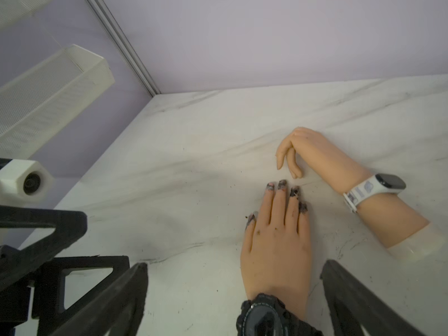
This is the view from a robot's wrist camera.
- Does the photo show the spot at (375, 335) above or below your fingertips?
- The spot at (375, 335) appears below the fingertips in the photo.
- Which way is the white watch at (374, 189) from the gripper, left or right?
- Right, judging by the image.
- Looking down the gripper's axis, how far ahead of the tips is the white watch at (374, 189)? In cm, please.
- Still 9.7 centimetres.
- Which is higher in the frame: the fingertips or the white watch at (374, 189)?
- The white watch at (374, 189) is higher in the frame.
